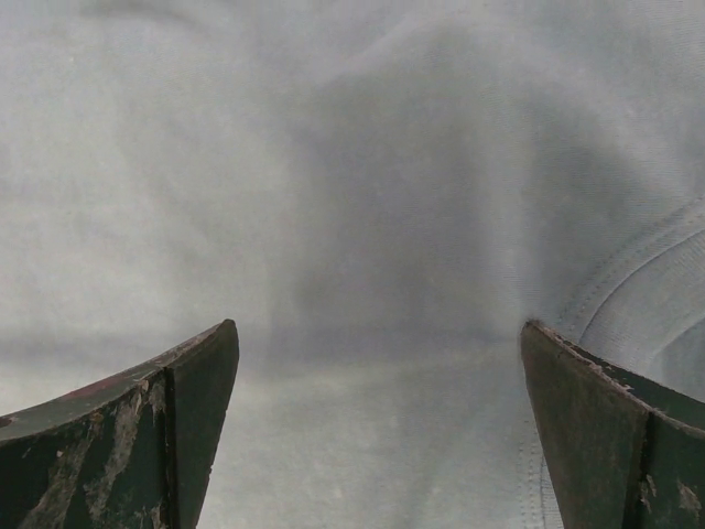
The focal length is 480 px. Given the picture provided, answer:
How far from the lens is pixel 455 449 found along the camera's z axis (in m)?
0.159

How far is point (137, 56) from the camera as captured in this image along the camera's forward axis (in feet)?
0.615

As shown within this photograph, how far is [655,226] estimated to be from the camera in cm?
13.2

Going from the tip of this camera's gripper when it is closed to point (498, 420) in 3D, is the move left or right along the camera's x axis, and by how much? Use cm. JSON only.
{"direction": "right", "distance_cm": 3.9}

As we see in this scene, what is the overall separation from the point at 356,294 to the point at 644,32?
11.9 centimetres

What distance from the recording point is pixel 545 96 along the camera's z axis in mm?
140

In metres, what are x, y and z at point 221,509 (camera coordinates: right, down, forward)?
(-0.052, 0.098, 0.193)

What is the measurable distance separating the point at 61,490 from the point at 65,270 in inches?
6.30

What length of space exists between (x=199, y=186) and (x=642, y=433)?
0.161m

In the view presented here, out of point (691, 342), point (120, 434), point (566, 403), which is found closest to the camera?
point (120, 434)

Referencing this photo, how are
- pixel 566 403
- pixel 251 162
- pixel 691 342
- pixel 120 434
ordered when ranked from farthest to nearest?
pixel 251 162, pixel 691 342, pixel 566 403, pixel 120 434

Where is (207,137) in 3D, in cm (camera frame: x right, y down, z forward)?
(-5.3, -4.7, 18.0)

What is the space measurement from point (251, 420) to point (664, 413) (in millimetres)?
146

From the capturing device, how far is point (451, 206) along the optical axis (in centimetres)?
15.2

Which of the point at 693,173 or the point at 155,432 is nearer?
the point at 155,432

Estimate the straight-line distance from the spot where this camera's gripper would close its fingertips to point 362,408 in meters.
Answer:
0.036

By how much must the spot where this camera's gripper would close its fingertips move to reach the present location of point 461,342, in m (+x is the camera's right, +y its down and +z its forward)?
(0.027, 0.004, 0.006)

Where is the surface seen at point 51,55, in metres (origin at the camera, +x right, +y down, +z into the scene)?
(-0.121, -0.084, 0.201)

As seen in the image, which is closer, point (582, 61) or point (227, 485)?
point (582, 61)

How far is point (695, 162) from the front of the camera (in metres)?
0.127

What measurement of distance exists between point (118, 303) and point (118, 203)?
0.132 feet

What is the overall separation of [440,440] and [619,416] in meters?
0.085

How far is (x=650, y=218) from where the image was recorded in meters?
0.133

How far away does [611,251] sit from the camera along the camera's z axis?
0.137 m

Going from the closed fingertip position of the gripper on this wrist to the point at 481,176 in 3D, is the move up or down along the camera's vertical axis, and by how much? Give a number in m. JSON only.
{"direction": "up", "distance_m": 0.049}

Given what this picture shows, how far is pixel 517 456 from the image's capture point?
152mm
